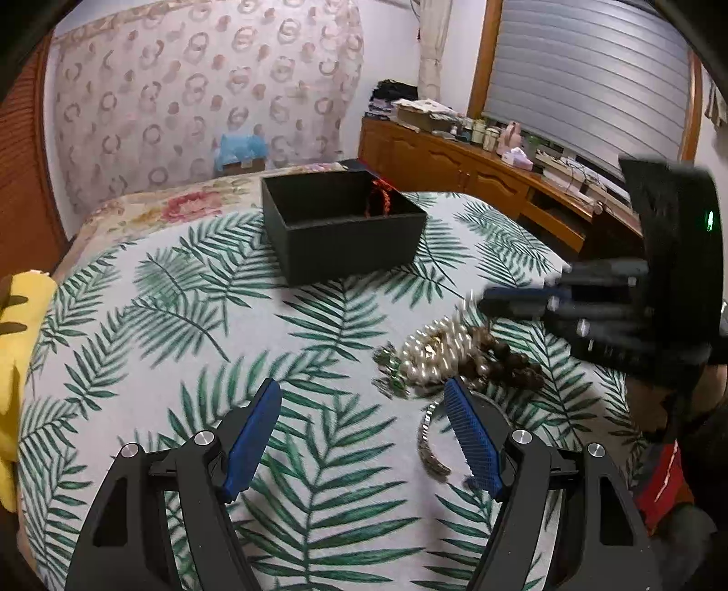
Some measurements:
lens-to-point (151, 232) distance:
767 mm
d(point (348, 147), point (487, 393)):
2353 mm
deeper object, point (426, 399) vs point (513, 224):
point (513, 224)
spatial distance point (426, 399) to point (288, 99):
2154 mm
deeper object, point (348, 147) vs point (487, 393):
point (348, 147)
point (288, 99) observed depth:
1538 mm
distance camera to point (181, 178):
1518 mm
